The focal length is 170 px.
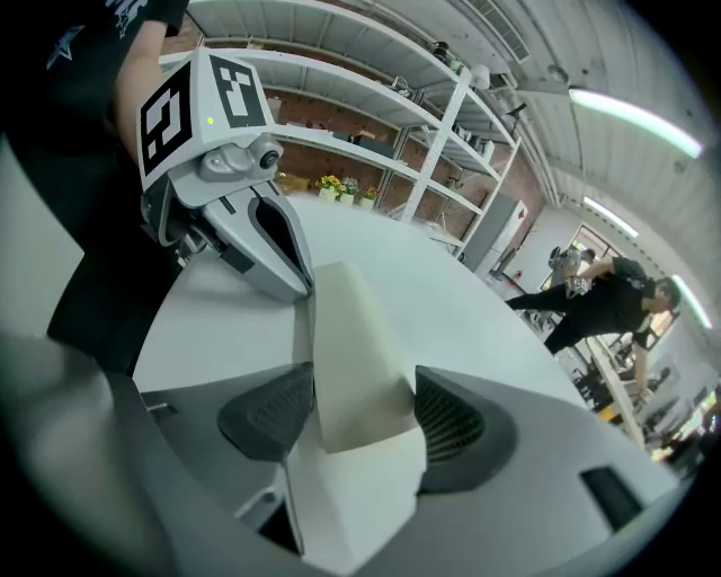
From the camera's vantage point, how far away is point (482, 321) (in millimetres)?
254

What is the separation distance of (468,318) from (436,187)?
4.574 ft

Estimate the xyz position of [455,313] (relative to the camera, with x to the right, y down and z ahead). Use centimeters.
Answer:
(14.6, 4.4, 24.6)

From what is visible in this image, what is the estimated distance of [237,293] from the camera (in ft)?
0.484

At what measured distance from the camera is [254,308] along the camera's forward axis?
14.2 cm

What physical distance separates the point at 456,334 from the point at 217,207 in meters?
0.276

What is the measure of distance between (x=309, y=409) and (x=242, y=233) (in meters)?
0.135

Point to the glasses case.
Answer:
[352, 338]

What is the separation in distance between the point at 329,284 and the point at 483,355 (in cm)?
21.6

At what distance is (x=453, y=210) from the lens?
2.305 metres

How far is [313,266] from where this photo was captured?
0.744 feet

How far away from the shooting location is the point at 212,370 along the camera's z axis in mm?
89

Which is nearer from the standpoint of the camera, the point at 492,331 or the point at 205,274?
the point at 205,274

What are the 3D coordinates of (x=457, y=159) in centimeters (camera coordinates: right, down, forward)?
(106.9, -141.2, 150.2)

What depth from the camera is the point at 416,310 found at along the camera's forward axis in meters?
0.221

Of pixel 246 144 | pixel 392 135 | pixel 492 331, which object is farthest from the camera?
pixel 392 135

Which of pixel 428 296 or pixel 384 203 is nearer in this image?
pixel 428 296

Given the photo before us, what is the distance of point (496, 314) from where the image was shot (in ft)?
0.952
